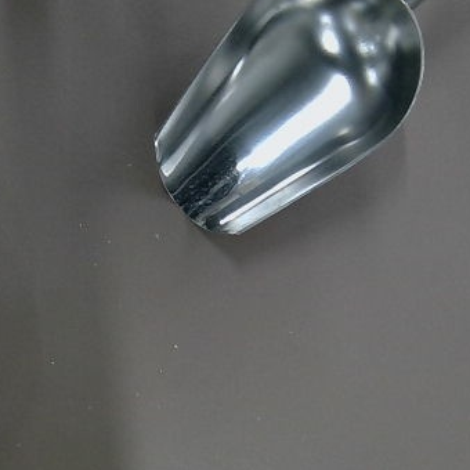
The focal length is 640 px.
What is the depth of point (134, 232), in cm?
36.1
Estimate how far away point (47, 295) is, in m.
0.36
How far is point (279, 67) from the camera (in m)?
0.33
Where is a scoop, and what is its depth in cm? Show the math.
Position in the image: (295, 102)
Edges: (229, 29), (375, 147)
Apparent size = sqrt((375 - 229)**2 + (147 - 29)**2) = 188 px
Actual size ~ 9.6 cm
Depth = focal length * actual size / apparent size = 640 * 9.6 / 188 = 32.7 cm
